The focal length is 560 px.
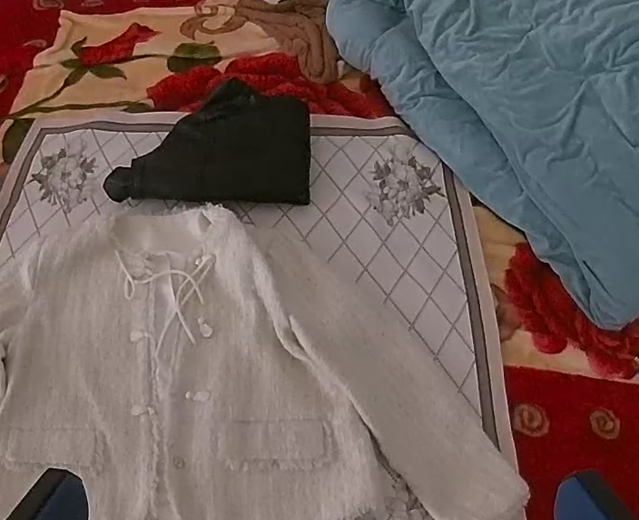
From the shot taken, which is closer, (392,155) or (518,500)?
(518,500)

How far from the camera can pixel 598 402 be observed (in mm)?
733

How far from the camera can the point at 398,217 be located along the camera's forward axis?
0.891m

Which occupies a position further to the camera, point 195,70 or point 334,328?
point 195,70

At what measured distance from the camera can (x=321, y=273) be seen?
2.664 feet

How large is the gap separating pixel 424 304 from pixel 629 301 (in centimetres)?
33.0

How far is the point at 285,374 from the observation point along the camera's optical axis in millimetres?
719

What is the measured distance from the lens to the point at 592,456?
684mm

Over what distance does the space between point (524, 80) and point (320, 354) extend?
558 mm

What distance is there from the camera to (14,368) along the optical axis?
0.671 metres

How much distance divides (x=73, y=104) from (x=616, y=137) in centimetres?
97.1

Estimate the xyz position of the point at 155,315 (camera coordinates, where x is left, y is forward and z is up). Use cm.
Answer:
(22.9, 75.3, -7.4)

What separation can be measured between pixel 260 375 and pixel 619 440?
529 millimetres

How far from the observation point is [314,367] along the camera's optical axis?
721 millimetres

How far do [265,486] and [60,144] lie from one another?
70.5 centimetres

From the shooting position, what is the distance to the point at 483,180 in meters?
0.901

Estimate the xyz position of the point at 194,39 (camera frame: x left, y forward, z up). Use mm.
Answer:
(269, 1119, 479)

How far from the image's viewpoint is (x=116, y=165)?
2.976ft

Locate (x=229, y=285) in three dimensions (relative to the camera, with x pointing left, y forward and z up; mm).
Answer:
(129, 791, -36)

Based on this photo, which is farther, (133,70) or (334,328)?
(133,70)

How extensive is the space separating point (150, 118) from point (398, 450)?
0.721m
